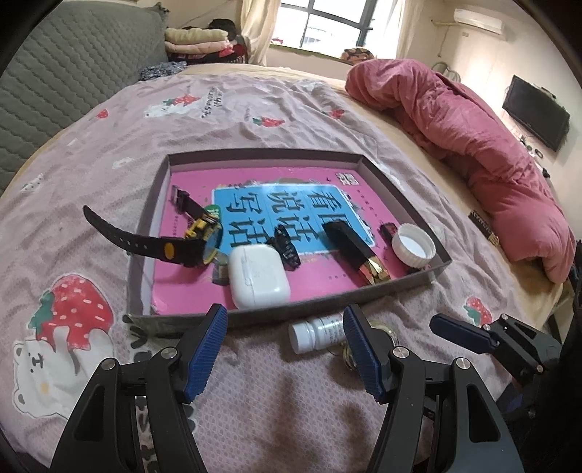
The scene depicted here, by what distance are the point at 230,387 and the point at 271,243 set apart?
125 millimetres

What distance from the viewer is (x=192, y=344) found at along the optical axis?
81mm

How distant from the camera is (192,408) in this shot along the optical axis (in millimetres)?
116

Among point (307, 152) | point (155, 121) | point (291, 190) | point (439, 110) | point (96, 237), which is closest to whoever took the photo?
point (96, 237)

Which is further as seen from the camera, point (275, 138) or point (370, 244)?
point (275, 138)

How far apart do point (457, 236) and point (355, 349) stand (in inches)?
13.56

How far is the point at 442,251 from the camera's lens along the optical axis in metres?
0.214

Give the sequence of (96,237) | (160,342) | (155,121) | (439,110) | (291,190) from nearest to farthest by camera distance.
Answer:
(160,342) < (96,237) < (291,190) < (155,121) < (439,110)

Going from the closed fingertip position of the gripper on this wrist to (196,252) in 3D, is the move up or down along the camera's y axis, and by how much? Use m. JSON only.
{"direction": "up", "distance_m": 0.033}

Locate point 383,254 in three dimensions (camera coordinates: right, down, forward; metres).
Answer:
(0.106, 0.005, 0.232)

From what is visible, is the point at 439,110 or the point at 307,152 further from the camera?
the point at 439,110

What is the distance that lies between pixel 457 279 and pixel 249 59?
2628 millimetres

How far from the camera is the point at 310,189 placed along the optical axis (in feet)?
0.946

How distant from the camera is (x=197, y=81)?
0.588m

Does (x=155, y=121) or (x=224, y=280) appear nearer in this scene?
(x=224, y=280)

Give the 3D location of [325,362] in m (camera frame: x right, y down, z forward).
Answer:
(0.030, 0.090, 0.161)

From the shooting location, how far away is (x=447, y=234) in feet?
0.983

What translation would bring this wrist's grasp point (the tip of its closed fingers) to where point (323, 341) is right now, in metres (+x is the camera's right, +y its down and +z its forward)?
(0.027, 0.033, 0.025)

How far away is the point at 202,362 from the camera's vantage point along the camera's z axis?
3.09 inches

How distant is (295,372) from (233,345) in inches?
2.01

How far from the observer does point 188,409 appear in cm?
11.5

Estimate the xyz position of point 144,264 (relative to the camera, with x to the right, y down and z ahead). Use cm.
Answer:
(-12.1, 1.2, 16.2)

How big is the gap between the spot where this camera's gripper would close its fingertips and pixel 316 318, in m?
0.046

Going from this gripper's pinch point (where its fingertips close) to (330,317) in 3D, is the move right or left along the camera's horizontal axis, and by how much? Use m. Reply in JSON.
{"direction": "right", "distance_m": 0.033}

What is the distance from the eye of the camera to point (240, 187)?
26.8 cm

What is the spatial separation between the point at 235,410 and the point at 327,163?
1.108ft

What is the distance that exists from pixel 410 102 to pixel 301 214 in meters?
0.771
